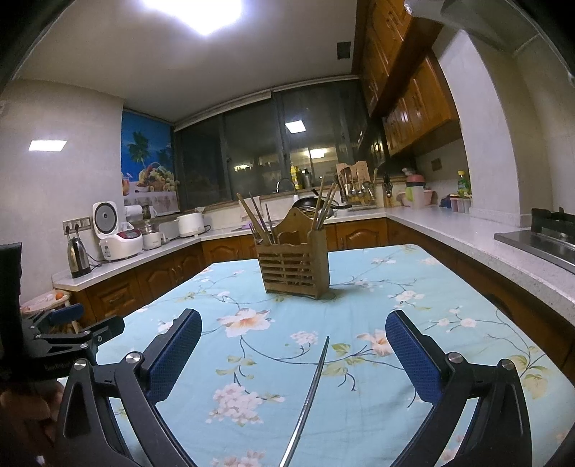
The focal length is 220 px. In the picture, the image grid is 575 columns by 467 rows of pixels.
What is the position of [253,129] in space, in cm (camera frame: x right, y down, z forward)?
(-41.8, -126.6, 214.3)

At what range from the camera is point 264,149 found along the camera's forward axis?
85.08 inches

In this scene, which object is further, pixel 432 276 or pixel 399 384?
pixel 432 276

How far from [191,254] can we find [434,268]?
1581mm

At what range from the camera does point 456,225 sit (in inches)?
25.26

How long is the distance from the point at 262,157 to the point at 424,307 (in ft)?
7.230

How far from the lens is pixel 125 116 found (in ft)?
4.806

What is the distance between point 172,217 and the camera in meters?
2.159

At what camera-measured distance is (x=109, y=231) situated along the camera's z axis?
1241 mm

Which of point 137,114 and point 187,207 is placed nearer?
point 137,114

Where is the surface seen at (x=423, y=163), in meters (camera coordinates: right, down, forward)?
(1.199, -0.765, 1.675)

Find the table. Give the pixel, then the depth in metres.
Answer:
[293, 317], 0.379 metres

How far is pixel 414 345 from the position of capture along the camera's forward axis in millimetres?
74

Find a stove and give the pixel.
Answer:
(539, 236)

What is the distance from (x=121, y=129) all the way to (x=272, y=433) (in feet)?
8.108

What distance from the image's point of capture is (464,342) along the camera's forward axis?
0.201 metres

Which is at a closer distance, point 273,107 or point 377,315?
point 377,315

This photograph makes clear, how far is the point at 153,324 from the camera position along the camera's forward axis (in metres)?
0.386

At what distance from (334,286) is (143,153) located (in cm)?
236.6
